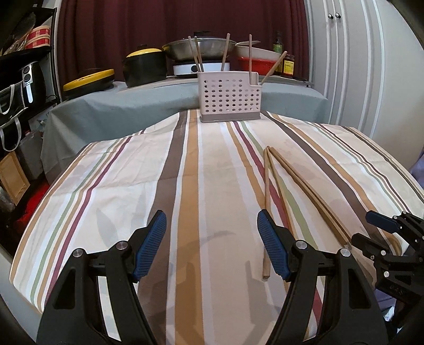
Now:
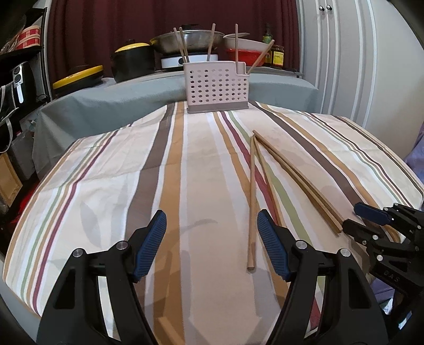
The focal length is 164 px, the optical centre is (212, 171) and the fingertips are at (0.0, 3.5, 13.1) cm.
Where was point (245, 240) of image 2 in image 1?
[261, 251]
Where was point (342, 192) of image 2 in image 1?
[349, 206]
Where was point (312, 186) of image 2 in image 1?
[321, 200]
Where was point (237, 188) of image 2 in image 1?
[252, 202]
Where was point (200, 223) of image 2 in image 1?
[219, 234]
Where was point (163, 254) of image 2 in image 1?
[182, 264]
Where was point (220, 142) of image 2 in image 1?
[235, 154]
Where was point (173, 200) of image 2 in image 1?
[192, 212]
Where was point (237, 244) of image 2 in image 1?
[253, 254]
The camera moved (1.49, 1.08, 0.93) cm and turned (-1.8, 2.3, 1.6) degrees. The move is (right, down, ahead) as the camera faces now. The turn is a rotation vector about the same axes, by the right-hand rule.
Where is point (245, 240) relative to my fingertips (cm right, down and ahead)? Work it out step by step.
Same point in image 1: (261, 251)
Lens distortion: too large to triangulate
Depth ≈ 14.6 cm
Right of the camera ≈ 3.2 cm
Down from the camera ≈ 6.7 cm
Offset = (right, down, depth) - fingertips = (3.2, 6.7, 14.6) - (0.0, 3.5, 13.1) = (3.2, 3.2, 1.5) cm
Between the fingers? no
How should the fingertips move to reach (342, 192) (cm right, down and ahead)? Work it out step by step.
Same point in image 1: (349, 206)
Lens distortion: too large to triangulate
Depth ≈ 18.3 cm
Right of the camera ≈ 19.1 cm
Down from the camera ≈ 3.1 cm
Offset = (right, down, depth) - fingertips = (19.1, 3.1, 18.3) - (0.0, 3.5, 13.1) = (19.1, -0.4, 5.2) cm
Between the fingers? no
